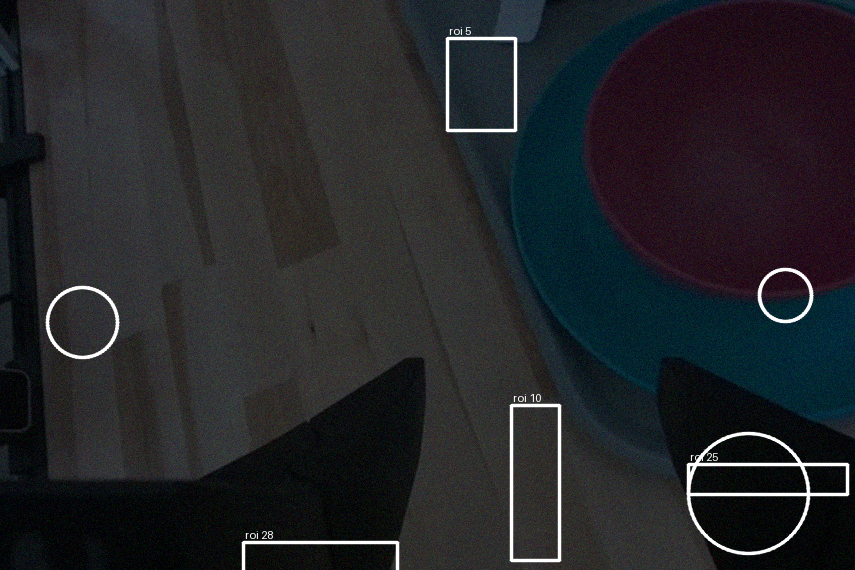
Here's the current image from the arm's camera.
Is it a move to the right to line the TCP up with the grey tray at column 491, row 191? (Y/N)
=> N
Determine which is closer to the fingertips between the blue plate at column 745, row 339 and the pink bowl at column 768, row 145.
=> blue plate
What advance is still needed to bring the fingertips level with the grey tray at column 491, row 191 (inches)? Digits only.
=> 9
